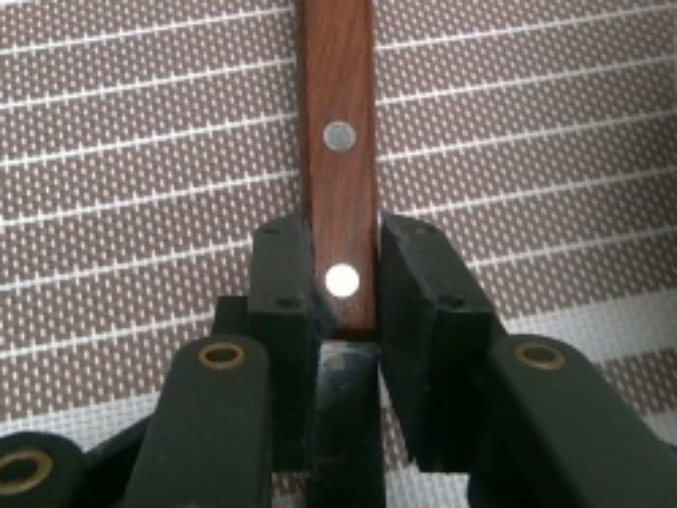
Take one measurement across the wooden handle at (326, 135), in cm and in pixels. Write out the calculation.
Actual size ≈ 1.3 cm
Edge pixels: (299, 136), (373, 134)
Size in the image = √((373 − 299)² + (136 − 134)²) = 74 px
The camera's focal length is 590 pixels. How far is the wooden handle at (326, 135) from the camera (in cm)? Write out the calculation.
Depth = focal length × actual size / size in the image = 590 × 1.3 / 74 = 10.4 cm
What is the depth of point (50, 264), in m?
0.115
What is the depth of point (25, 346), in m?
0.111
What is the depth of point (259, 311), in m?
0.075
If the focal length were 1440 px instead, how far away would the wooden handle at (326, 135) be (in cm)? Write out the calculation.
Depth = focal length × actual size / size in the image = 1440 × 1.3 / 74 = 25.3 cm
